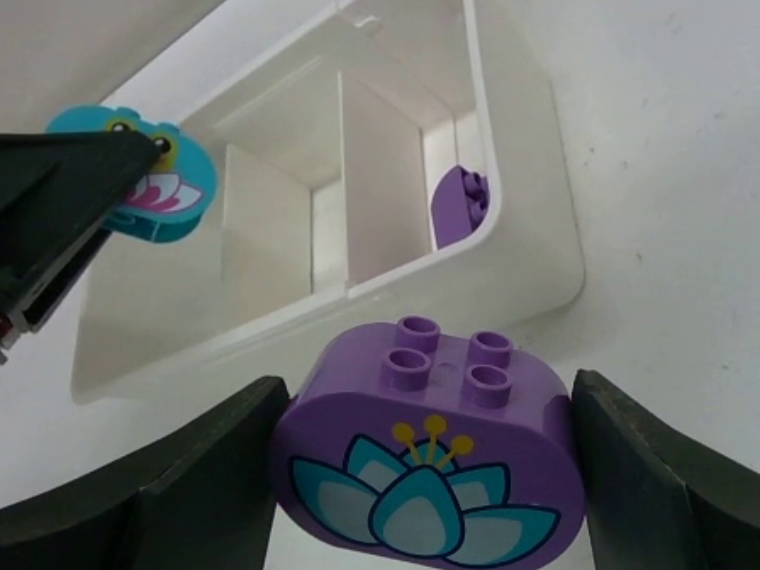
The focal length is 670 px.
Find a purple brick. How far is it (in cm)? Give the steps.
Position in the image: (423, 448)
Endpoints: (288, 411), (579, 475)
Apparent span = sqrt((579 - 288)^2 + (475 - 411)^2) = 298 px
Real span ≈ 5.3 cm
Depth = focal length * real span / apparent span = 670 * 5.3 / 298 = 11.9 cm
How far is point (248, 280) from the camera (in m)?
0.35
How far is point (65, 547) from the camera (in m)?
0.07
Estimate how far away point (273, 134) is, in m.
0.36
